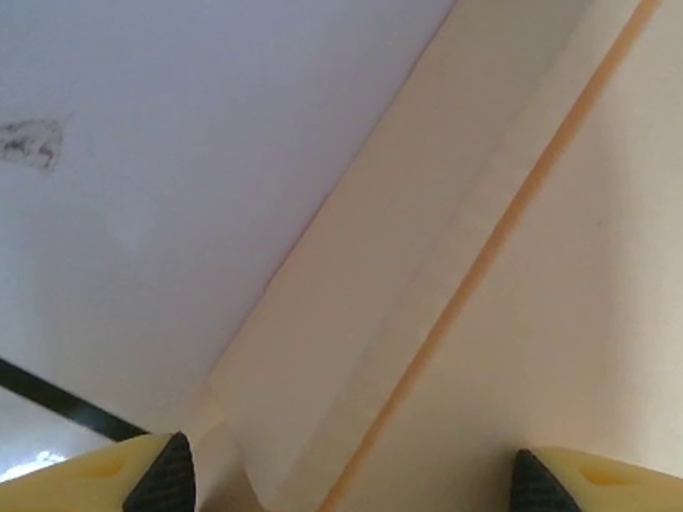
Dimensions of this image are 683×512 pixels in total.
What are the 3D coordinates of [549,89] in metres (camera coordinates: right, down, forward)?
(0.026, -0.021, 0.081)

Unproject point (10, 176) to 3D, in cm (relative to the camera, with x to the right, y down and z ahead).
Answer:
(-4.7, -1.1, 9.3)

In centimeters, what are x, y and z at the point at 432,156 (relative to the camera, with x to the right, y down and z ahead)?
(1.2, -1.4, 9.0)

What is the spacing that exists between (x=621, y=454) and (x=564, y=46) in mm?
61

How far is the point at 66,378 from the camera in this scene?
0.340 feet

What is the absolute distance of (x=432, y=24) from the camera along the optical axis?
4.48 inches

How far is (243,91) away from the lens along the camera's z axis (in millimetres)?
104

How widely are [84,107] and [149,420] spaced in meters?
0.052

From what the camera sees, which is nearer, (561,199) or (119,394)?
(561,199)

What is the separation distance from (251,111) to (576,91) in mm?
49

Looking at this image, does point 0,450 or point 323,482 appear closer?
point 323,482

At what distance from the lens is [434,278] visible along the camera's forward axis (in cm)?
8.0

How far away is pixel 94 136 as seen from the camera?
3.80 inches

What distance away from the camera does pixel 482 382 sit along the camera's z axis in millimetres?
86

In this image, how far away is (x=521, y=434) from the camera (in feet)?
0.300

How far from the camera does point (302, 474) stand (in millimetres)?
78

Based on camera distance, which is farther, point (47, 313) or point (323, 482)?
point (47, 313)

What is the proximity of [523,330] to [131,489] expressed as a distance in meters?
0.052

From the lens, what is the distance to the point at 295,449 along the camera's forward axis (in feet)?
0.258

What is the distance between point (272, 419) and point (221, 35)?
0.057 meters

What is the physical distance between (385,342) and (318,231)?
33 millimetres
